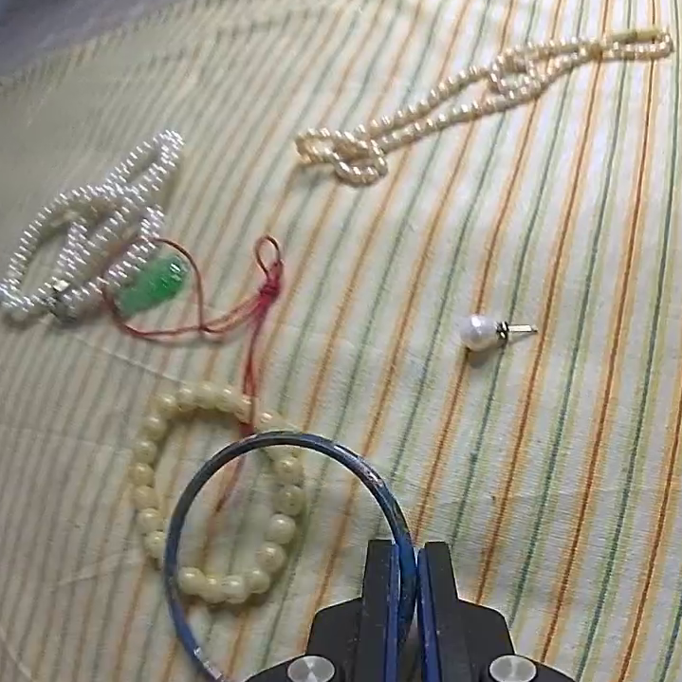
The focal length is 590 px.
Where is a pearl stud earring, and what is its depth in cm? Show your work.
Pixel: (483, 331)
Opposite edges: (459, 332), (535, 332)
Apparent span = 535 - 459 = 76 px
True span ~ 2.0 cm
Distance from the camera = focal length * true span / apparent span = 590 * 2.0 / 76 = 15.5 cm
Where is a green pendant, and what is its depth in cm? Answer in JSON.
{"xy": [161, 280], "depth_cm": 18.9}
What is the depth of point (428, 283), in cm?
15.7
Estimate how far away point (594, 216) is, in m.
0.149
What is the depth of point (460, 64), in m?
0.184
